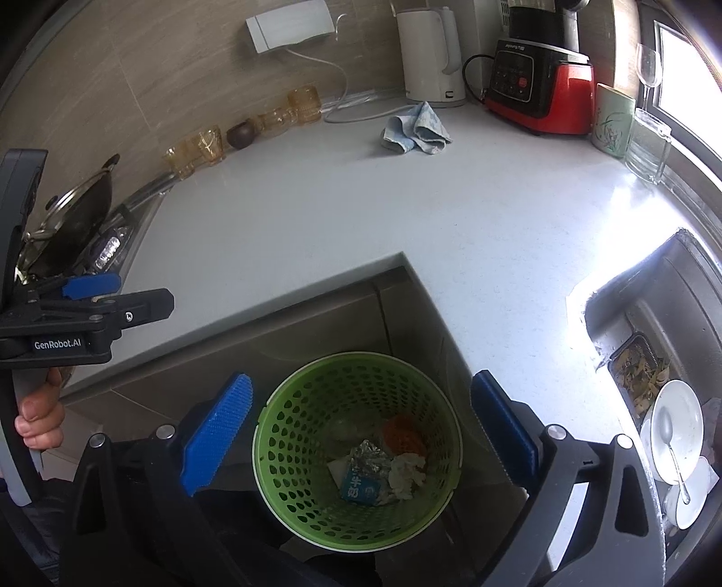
Seen from the camera, the point at (355, 478) lies at a depth of 44 centimetres.
From the viewpoint of this photo, the point at (356, 319) is 33 centimetres away.
Seen from the camera, the point at (550, 422) lies at a depth of 14 centimetres.
